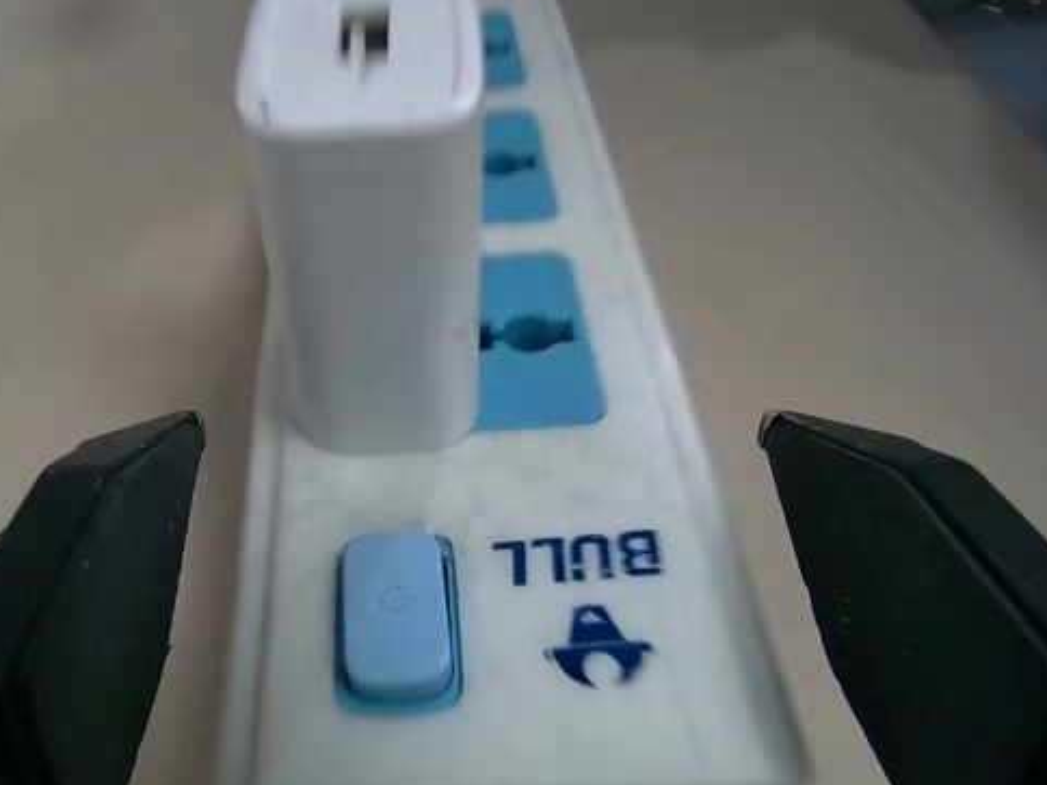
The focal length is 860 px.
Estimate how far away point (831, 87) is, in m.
0.225
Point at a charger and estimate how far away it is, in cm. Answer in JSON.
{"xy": [358, 206], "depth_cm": 8.3}
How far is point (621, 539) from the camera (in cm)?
9.7
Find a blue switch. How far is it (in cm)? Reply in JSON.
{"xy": [394, 606], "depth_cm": 8.8}
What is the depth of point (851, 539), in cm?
8.1
